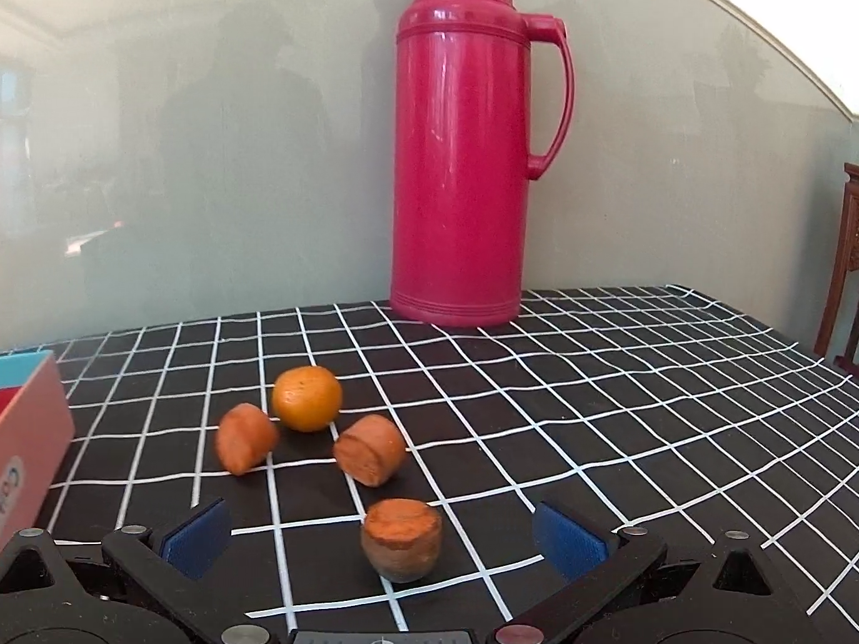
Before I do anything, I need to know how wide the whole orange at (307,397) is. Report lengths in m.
0.040 meters

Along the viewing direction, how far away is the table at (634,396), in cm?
31.1 centimeters

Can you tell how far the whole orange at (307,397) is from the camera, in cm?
25.0 centimeters

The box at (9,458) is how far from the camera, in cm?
16.4 centimeters

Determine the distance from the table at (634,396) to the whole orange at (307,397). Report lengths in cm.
23.5 centimeters

